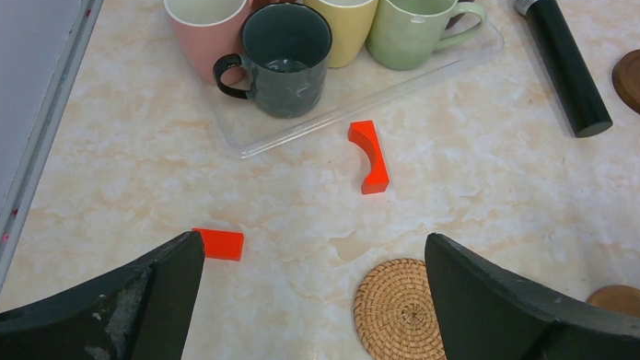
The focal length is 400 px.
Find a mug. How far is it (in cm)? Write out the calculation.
Pixel: (286, 35)
Edges: (256, 104), (303, 5)
Apparent size = √((303 - 256)² + (104 - 5)²) = 110 px
Real size ≈ 11.2 cm
Distance from the camera = focal length · real size / apparent size = 400 · 11.2 / 110 = 40.7 cm
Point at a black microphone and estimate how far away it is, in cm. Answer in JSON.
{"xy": [536, 5], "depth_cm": 50.6}
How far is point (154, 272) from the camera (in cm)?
10.4
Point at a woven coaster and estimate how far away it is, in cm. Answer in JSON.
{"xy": [395, 320], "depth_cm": 36.6}
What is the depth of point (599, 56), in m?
0.519
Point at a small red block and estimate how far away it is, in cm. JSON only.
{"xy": [222, 240], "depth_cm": 38.1}
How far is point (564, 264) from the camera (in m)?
0.400
